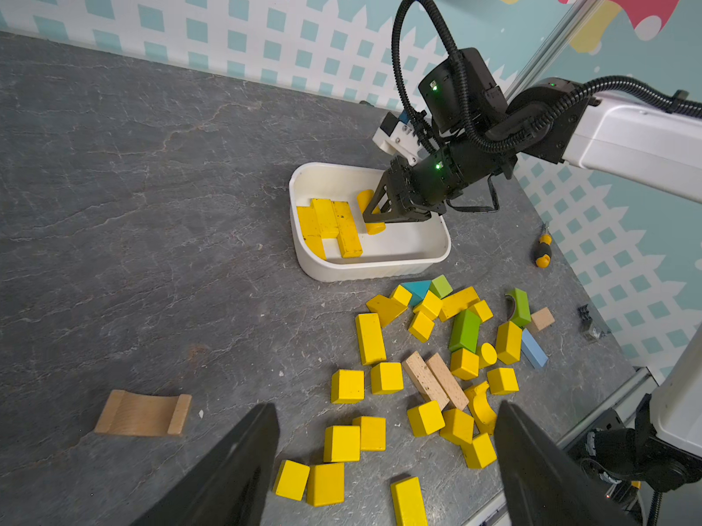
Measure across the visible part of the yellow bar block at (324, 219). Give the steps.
Physical span: about 6.3 cm
Edges: (320, 199), (329, 238)
Span in the image = sqrt((329 - 320)^2 + (238 - 199)^2) = 40 px
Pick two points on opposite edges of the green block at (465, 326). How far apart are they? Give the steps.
Physical span: about 5.9 cm
Edges: (462, 347), (469, 310)
Span in the image = sqrt((469 - 462)^2 + (347 - 310)^2) = 38 px
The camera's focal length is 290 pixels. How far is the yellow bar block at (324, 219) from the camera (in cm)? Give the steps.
Distance from the camera = focal length * physical span / span in the image = 290 * 6.3 / 40 = 45.7 cm
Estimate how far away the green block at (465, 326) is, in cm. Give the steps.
Distance from the camera = focal length * physical span / span in the image = 290 * 5.9 / 38 = 45.0 cm
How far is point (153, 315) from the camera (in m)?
0.306
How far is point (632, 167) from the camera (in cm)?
25.3
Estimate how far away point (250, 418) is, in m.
0.083
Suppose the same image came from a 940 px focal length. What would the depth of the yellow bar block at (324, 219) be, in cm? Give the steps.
Distance from the camera = focal length * physical span / span in the image = 940 * 6.3 / 40 = 148.1 cm
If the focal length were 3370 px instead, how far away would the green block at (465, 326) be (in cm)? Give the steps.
Distance from the camera = focal length * physical span / span in the image = 3370 * 5.9 / 38 = 523.2 cm
